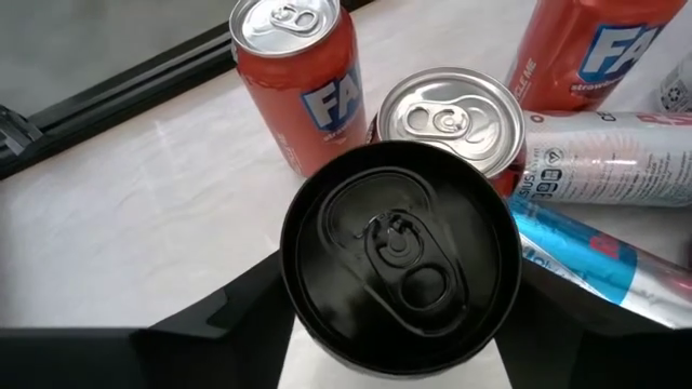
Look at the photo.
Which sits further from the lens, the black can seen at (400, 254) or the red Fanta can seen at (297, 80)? the red Fanta can
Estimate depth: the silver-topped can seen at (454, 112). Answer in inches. 5.3in
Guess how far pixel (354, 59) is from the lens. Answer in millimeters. 182mm
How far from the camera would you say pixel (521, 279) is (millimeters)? 79mm
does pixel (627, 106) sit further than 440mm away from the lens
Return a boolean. false
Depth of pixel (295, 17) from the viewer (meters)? 0.168m
